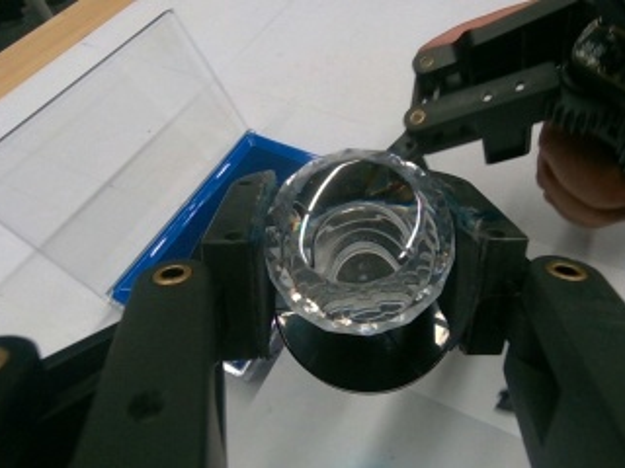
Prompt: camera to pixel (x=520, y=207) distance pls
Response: The range from the camera to pixel (x=520, y=207) is 24.9 cm.

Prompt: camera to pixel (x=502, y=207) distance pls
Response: The range from the camera to pixel (x=502, y=207) is 25.0 cm.

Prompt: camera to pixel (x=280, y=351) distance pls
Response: The range from the camera to pixel (x=280, y=351) is 21.3 cm.

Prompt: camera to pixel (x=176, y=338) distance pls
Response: The range from the camera to pixel (x=176, y=338) is 6.3 cm.

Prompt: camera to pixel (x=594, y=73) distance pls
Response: The range from the camera to pixel (x=594, y=73) is 12.3 cm.

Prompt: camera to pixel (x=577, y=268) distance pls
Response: The range from the camera to pixel (x=577, y=268) is 7.6 cm.

